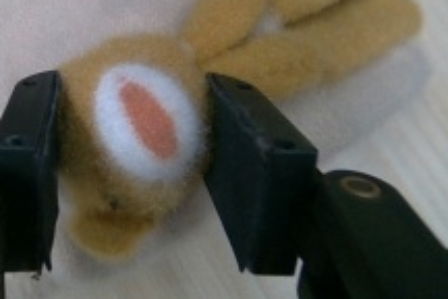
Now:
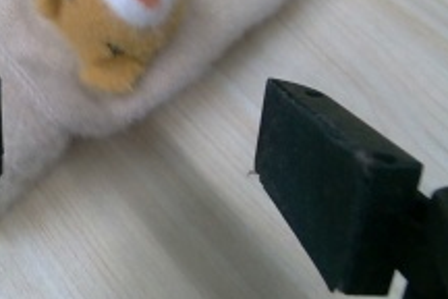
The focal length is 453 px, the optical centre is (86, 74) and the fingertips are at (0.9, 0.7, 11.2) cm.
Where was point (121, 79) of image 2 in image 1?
[116, 246]
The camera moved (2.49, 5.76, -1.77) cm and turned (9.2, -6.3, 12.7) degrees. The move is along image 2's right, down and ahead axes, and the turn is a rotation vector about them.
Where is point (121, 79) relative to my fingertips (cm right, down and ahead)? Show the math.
Match in image 1: (116, 246)
Lens distortion: small
Corrected for the turn = (116, 246) rotated by (-9.2, 6.3, -12.7) degrees = (220, 321)
Disparity in y = 321 - 79 = 242 px
Pixels from centre = 321 - 74 = 247 px
Depth = (focal length * move down - pixels from centre * move ahead) / disparity = (453 * 5.76 - 247 * (-1.77)) / 242 = (2609.28 - (-437.19)) / 242 = 3046.47 / 242 = 12.6 cm
Right of the camera = (x - centre x) * depth / focal length = (121 - 86) * 12.6 / 453 = 1.0 cm
Down from the camera = (y - centre y) * depth / focal length = (79 - 74) * 12.6 / 453 = 0.1 cm
Offset = (right, down, depth) - fingertips = (1.0, 0.1, 12.6) - (0.9, 0.7, 11.2) = (0.1, -0.6, 1.4) cm
If I closed now, would that point be between the fingertips? maybe
